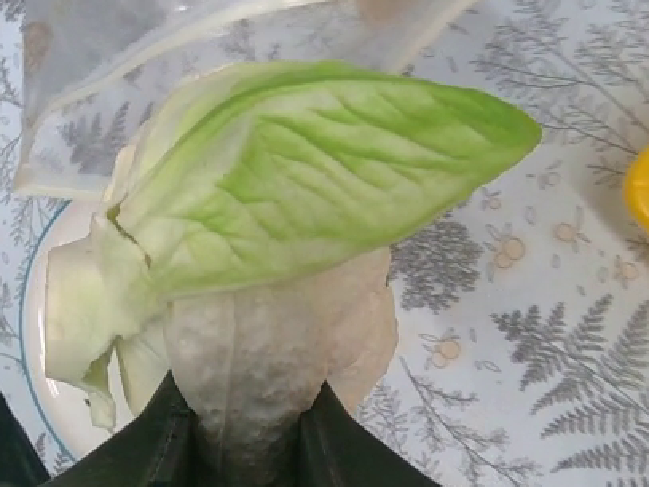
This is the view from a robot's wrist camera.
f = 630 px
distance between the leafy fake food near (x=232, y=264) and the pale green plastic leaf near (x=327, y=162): 24 millimeters.
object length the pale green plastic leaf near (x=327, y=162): 59 millimeters.
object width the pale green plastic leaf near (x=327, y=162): 35 millimeters.
